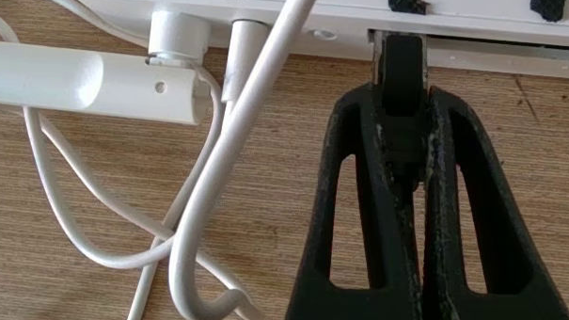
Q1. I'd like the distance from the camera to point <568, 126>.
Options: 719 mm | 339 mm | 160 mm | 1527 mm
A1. 160 mm

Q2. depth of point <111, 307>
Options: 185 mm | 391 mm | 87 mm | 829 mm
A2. 185 mm

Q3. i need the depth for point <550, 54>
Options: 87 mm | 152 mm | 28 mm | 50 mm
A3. 152 mm

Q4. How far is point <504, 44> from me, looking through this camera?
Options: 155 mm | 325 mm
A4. 155 mm

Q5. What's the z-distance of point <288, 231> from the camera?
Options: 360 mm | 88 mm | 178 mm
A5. 178 mm

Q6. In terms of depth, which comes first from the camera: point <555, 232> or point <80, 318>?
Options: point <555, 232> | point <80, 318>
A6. point <555, 232>

